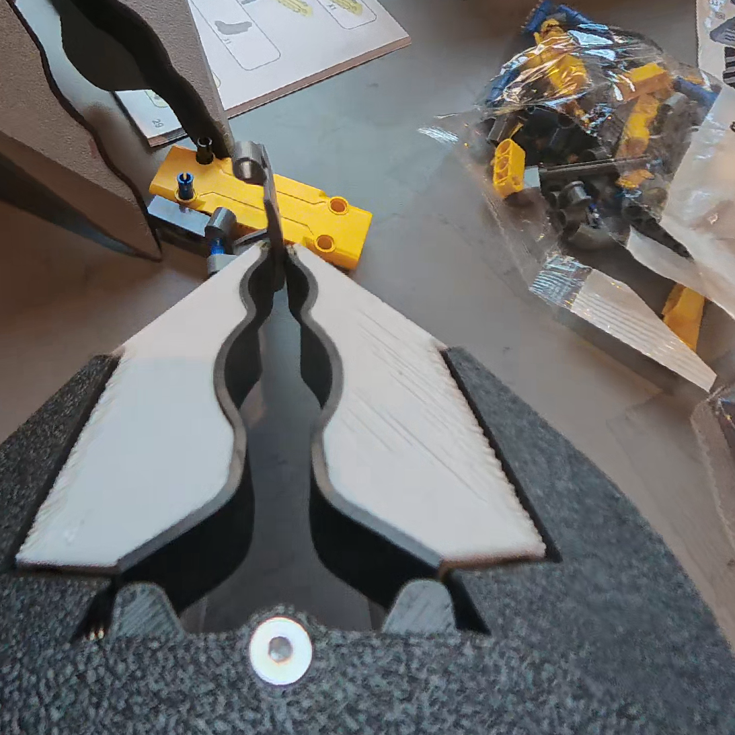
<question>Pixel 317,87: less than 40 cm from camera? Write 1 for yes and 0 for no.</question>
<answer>1</answer>
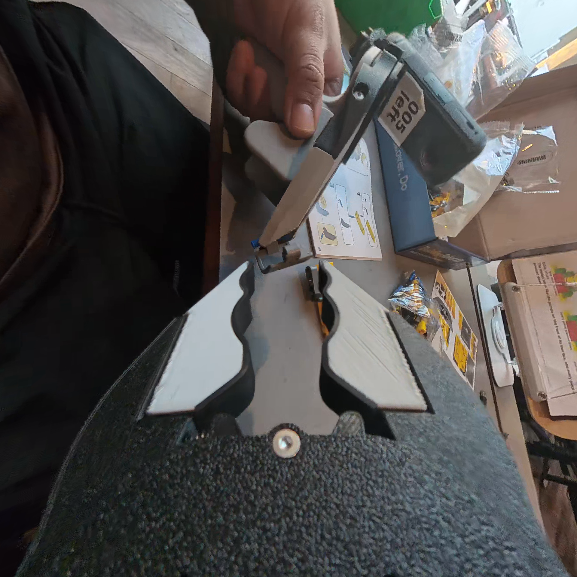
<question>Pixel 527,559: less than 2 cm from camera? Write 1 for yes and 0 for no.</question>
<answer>0</answer>
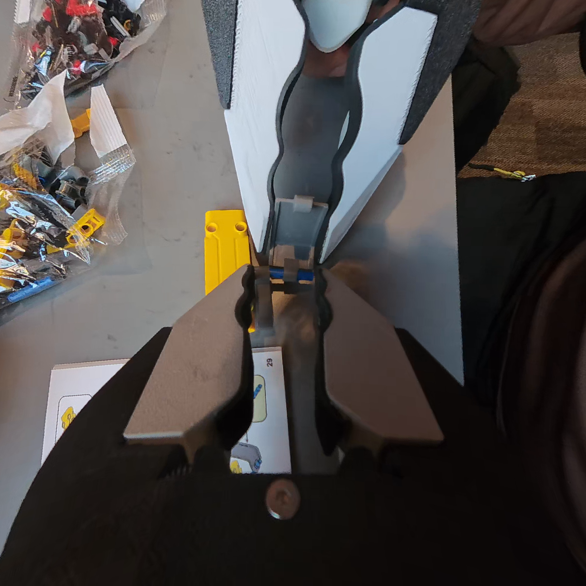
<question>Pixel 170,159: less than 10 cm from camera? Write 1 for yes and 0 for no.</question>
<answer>0</answer>
